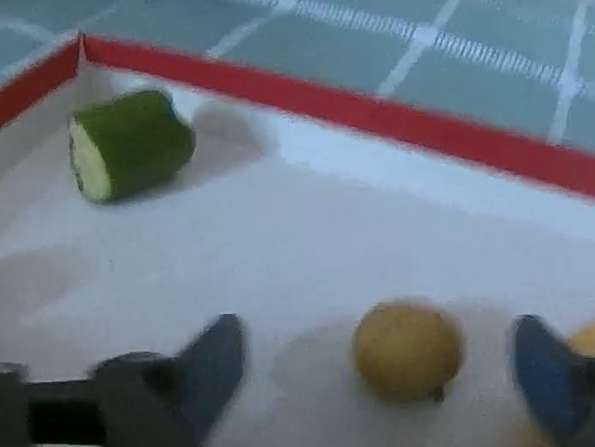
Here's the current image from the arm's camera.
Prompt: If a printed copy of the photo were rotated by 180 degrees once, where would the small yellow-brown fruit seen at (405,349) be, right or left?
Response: left

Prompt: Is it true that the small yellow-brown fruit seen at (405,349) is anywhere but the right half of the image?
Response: no

